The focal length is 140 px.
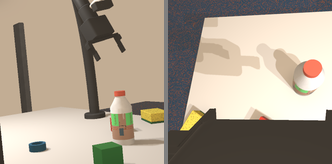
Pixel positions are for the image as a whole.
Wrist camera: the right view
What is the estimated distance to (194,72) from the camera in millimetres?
464

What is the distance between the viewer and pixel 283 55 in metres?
0.399

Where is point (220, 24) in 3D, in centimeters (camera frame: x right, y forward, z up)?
(-10.0, 48.2, 19.6)

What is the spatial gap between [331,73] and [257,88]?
20.2 cm

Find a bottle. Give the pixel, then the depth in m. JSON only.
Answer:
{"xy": [308, 77], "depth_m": 0.240}

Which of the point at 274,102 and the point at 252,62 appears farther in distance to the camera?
the point at 252,62

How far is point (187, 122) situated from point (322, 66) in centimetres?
39.3

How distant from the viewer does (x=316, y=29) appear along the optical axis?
39.1 cm

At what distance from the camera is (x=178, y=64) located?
1.355 m

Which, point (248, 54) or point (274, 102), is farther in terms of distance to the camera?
point (248, 54)

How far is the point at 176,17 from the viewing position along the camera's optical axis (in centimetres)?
150.8

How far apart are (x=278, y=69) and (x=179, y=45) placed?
1.309 metres

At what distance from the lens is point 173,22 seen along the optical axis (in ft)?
4.927

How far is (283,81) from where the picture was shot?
0.381 m

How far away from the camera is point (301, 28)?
15.87 inches

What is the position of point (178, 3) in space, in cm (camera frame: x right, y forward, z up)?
(-76.2, 154.7, 84.2)

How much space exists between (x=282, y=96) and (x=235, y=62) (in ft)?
0.586
